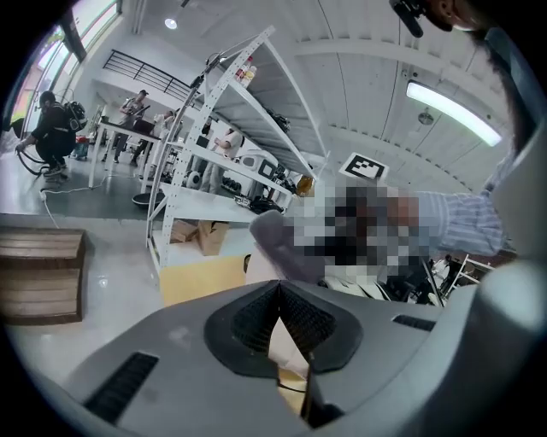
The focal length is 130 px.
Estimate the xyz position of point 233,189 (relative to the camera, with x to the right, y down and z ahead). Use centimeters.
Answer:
(-145.0, -95.9, 419.5)

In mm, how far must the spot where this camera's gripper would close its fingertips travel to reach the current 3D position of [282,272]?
62

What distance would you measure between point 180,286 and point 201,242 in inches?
41.18

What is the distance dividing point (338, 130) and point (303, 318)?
3.56 m

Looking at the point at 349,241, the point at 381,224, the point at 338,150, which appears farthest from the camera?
the point at 338,150

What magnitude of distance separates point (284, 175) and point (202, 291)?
1436 mm

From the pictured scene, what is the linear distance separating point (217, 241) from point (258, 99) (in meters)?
1.61

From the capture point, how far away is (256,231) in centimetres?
18.3

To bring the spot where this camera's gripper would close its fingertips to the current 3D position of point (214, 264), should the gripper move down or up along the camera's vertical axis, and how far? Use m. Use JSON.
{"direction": "down", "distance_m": 0.075}

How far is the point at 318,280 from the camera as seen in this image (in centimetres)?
16.5

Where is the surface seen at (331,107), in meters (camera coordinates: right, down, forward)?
(1.057, -2.167, 1.942)

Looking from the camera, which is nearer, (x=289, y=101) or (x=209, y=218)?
(x=209, y=218)

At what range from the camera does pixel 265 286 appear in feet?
0.31

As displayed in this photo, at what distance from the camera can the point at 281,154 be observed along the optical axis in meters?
1.59

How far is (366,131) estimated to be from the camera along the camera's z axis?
2.08 m

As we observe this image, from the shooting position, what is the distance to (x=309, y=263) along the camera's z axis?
16.7 cm

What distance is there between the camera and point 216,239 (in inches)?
42.77

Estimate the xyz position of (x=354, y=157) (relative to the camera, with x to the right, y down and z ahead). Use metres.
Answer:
(0.124, -0.098, 0.178)

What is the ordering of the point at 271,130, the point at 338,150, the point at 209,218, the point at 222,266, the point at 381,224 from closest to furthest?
the point at 381,224 → the point at 222,266 → the point at 209,218 → the point at 271,130 → the point at 338,150

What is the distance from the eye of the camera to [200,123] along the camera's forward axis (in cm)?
49.6

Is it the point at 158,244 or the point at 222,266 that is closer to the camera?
the point at 222,266

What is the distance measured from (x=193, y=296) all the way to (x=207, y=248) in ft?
3.18

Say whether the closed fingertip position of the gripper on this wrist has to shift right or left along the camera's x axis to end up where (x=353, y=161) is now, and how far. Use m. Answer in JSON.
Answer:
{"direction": "right", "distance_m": 0.111}

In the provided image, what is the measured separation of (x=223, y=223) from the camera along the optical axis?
1051mm

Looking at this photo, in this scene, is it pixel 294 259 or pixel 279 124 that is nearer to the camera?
pixel 294 259

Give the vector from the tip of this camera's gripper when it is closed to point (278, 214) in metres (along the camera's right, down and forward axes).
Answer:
(-0.006, -0.059, 0.087)

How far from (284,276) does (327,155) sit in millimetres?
2378
